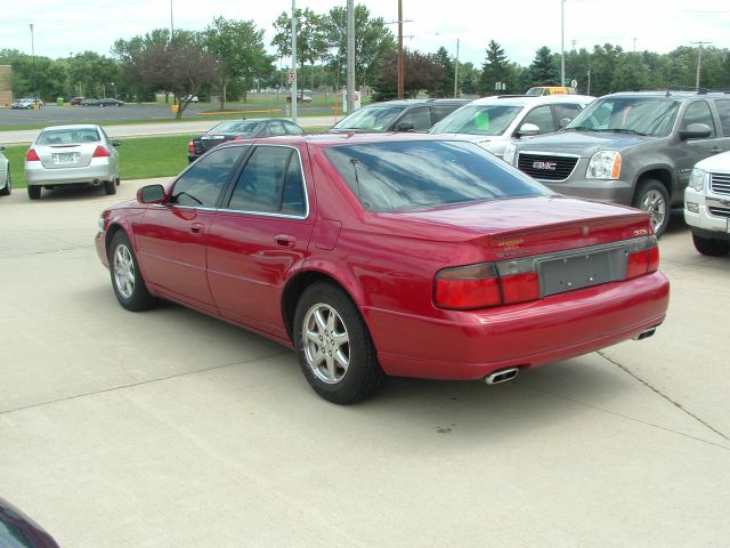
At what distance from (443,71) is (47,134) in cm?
6014

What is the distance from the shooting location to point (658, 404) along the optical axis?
493cm

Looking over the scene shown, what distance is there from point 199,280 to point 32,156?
1190 cm

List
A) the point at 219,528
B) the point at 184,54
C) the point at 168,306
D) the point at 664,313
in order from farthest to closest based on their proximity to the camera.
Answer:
the point at 184,54 > the point at 168,306 > the point at 664,313 > the point at 219,528

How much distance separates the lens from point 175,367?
5.76 meters

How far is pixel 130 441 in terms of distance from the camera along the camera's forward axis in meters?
4.48

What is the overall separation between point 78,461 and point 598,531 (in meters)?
2.47

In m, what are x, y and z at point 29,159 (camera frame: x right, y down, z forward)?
(-6.46, -2.20, 16.58)

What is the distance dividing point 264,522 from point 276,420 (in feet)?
3.88

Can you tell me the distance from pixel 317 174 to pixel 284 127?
18753 mm

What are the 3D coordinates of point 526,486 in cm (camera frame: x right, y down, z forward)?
(72, 95, 386)

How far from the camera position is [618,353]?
5.91 m

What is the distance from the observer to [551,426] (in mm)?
4586

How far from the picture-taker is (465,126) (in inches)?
542

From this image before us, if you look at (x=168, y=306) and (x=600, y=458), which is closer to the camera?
(x=600, y=458)

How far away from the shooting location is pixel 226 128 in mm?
23750

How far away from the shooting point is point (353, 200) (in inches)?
193

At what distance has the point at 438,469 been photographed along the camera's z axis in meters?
4.07

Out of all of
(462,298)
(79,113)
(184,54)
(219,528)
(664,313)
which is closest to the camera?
(219,528)

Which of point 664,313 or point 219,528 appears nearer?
point 219,528

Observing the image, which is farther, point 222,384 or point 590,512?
point 222,384

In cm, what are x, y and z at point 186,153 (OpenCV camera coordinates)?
(-580, -391, 2802)

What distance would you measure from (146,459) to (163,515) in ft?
2.05
